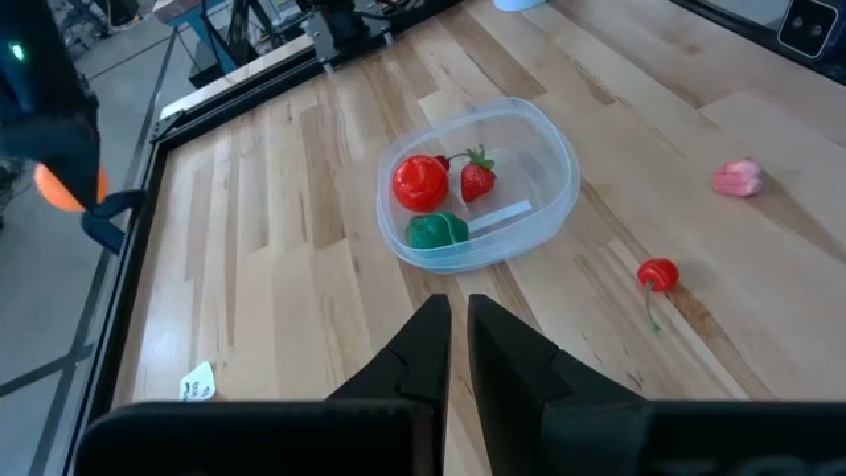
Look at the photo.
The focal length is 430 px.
Question: Fingers open to 6 cm. Is the green pepper at (436, 230) too wide for them? Return a boolean.
Answer: False

Question: For the green pepper at (436, 230) to reach the location of the red tomato at (421, 180), what distances along the camera's left/right, up/down and forward/back are needed? Answer in centimetres.
Answer: Left: 1.4 cm, up: 4.7 cm, forward: 4.0 cm

Question: What is the camera-frame offset (left/right, up/down, forward/back) of the green pepper at (436, 230) relative to the small strawberry at (477, 173)? Answer in centimetres.
Answer: Left: 3.9 cm, down: 5.3 cm, back: 3.8 cm

Question: Would the robot find the red tomato at (421, 180) too wide for its fingers, which open to 10 cm? Return a boolean.
Answer: False

